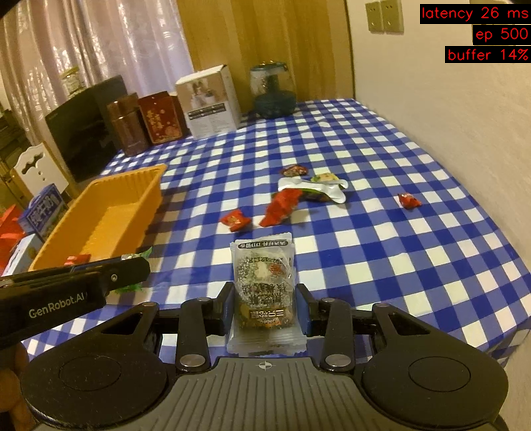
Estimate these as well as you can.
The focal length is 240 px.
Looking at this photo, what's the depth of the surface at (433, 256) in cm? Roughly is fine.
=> 26cm
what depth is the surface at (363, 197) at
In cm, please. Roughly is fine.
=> 36cm
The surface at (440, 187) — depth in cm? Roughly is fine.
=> 34cm
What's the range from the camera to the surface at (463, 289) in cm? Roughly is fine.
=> 21cm
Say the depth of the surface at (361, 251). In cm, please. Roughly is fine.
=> 29cm
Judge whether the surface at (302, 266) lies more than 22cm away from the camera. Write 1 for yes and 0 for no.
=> 1
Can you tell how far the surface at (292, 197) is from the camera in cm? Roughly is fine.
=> 33cm
